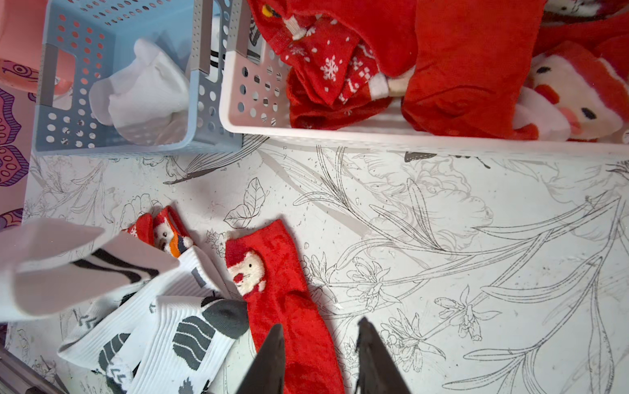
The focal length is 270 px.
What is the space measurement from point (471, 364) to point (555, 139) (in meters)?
0.172

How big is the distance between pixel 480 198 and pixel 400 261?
83 mm

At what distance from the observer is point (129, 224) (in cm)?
40.9

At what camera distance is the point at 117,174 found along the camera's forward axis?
425 millimetres

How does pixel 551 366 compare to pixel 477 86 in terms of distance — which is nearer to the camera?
pixel 477 86

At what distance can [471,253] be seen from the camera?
0.736ft

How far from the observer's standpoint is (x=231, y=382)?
12.77 inches

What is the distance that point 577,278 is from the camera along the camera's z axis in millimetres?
196

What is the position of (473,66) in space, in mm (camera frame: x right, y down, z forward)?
(107, -82, 178)

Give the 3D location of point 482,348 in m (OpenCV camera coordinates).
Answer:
(0.133, 0.111, 0.220)

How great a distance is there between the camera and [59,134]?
0.383m

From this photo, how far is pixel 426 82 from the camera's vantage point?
0.198m

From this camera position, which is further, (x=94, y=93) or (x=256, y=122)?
(x=94, y=93)

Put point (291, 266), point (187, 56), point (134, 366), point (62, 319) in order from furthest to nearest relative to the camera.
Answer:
1. point (62, 319)
2. point (187, 56)
3. point (134, 366)
4. point (291, 266)

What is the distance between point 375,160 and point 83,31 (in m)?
0.465

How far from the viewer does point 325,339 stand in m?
0.267

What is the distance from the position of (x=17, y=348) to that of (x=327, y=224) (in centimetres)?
65.5

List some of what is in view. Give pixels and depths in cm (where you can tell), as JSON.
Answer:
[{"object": "red Santa sock", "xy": [296, 304], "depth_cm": 27.2}, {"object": "white basket", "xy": [359, 136]}]
